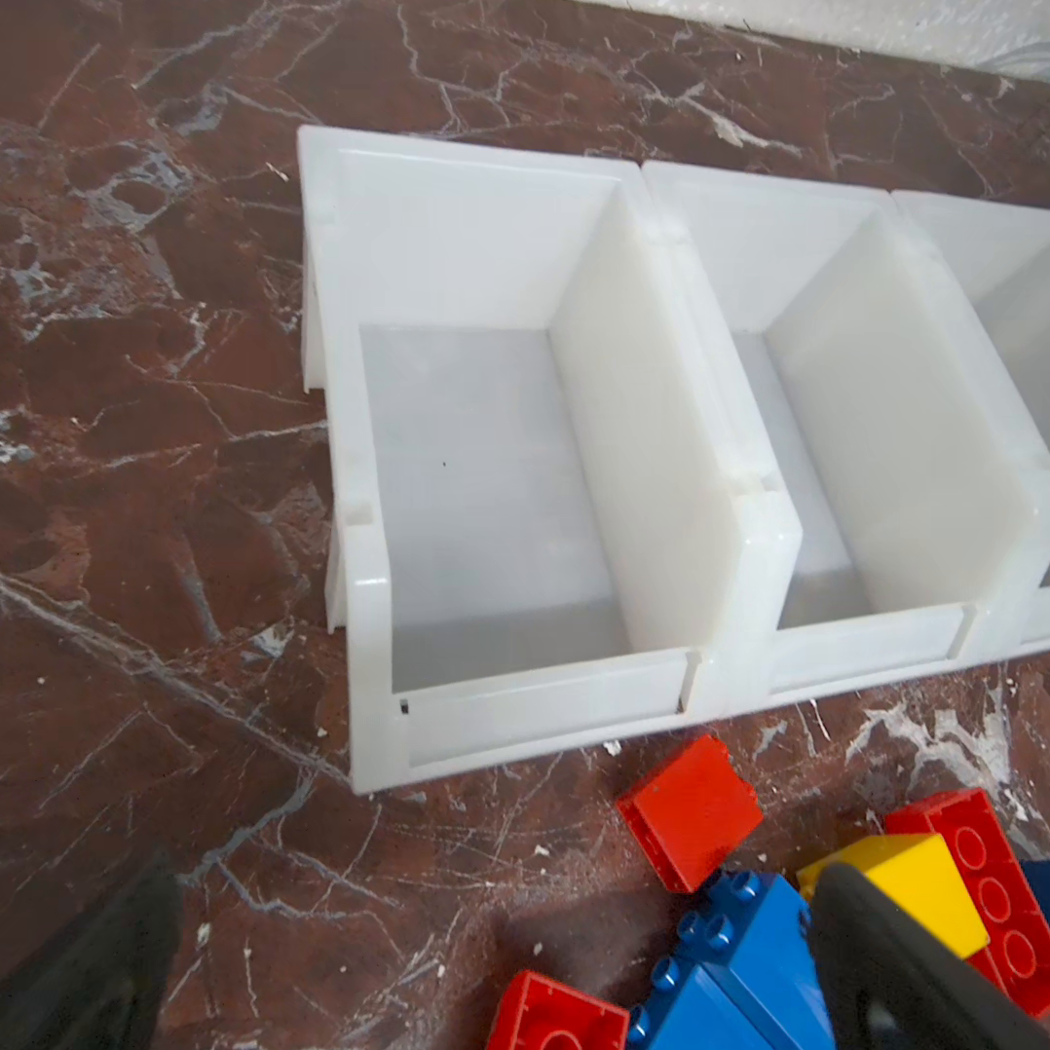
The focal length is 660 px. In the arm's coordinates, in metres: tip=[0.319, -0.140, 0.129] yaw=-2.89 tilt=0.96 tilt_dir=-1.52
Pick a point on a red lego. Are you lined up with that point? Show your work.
Red lego: at (693, 812)
Where the gripper would land if lowered vertically: (378, 897)
Offset right in the picture ≈ 0.101 m
Offset up in the picture ≈ 0.023 m
Picture right, in the arm's axes = (cos(yaw), sin(yaw)) = (cos(-2.89), sin(-2.89)) = (-0.969, -0.249)
Picture up, in the arm's axes = (-sin(yaw), cos(yaw)) = (0.249, -0.969)
Move = offset right * picture right + offset up * picture up = 0.101 * (-0.969, -0.249) + 0.023 * (0.249, -0.969) = (-0.092, -0.047) m
New position = tip + move = (0.319, -0.140) + (-0.092, -0.047) = (0.227, -0.187) m
Length of the move = sqrt((-0.092)^2 + (-0.047)^2) = 0.103 m
Lined up (within 0.02 m)? 0.103 >= 0.02, so no
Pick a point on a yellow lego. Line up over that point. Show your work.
Yellow lego: at (907, 865)
Where the gripper would land if lowered vertically: (378, 897)
Offset right in the picture ≈ 0.169 m
Offset up in the picture ≈ 0.006 m
Picture right, in the arm's axes = (cos(yaw), sin(yaw)) = (cos(-2.89), sin(-2.89)) = (-0.969, -0.249)
Picture up, in the arm's axes = (-sin(yaw), cos(yaw)) = (0.249, -0.969)
Move = offset right * picture right + offset up * picture up = 0.169 * (-0.969, -0.249) + 0.006 * (0.249, -0.969) = (-0.162, -0.048) m
New position = tip + move = (0.319, -0.140) + (-0.162, -0.048) = (0.157, -0.188) m
Length of the move = sqrt((-0.162)^2 + (-0.048)^2) = 0.169 m
Lined up before the move (within 0.02 m)? 0.169 >= 0.02, so no
